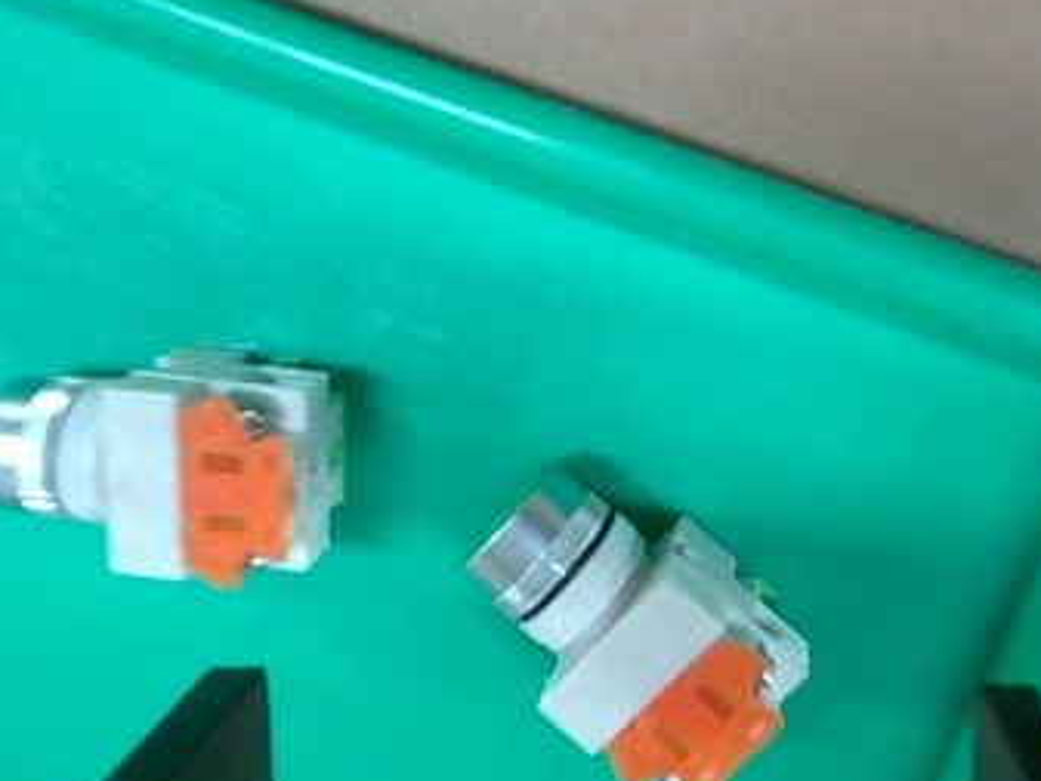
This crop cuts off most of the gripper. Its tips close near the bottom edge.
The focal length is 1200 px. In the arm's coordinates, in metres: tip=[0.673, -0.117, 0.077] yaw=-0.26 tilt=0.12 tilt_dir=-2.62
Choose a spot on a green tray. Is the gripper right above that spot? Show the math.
Green tray: at (628, 192)
Spot straight below the gripper: (662, 605)
Error right in the image: about -0.004 m
Error up in the image: about 0.071 m
Image right, in the arm's axes = (cos(yaw), sin(yaw)) = (cos(-0.26), sin(-0.26)) = (0.966, -0.257)
Image up, in the arm's axes = (-sin(yaw), cos(yaw)) = (0.257, 0.966)
Move = error right * image right + error up * image up = -0.004 * (0.966, -0.257) + 0.071 * (0.257, 0.966) = (0.014, 0.070) m
Target = tip + move = (0.673, -0.117) + (0.014, 0.070) = (0.687, -0.047) m
Length of the move = sqrt(0.014^2 + 0.070^2) = 0.071 m
Lined up (within 0.02 m)? 0.071 >= 0.02, so no
